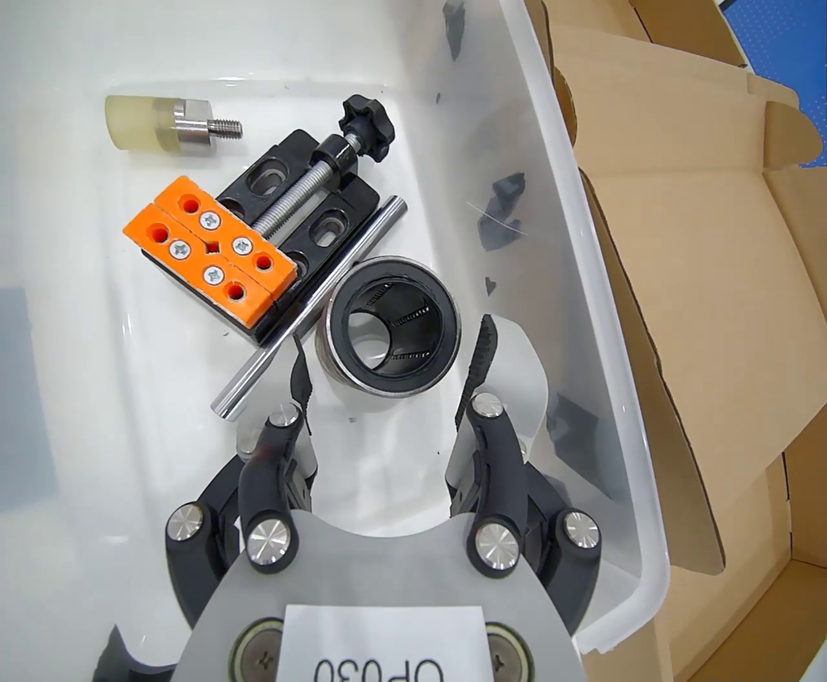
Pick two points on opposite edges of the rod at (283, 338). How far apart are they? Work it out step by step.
Actual size ≈ 14.7 cm
Endpoints: (218, 415), (402, 200)
Size in pixels = √((402 - 218)² + (415 - 200)²) = 283 px
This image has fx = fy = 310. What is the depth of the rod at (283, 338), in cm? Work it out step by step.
Depth = focal length × actual size / size in pixels = 310 × 14.7 / 283 = 16.1 cm
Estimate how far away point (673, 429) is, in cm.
10.4
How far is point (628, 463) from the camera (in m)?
0.100
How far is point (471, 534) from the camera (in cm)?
6.0
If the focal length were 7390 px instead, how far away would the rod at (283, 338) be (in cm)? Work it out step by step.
Depth = focal length × actual size / size in pixels = 7390 × 14.7 / 283 = 383.9 cm
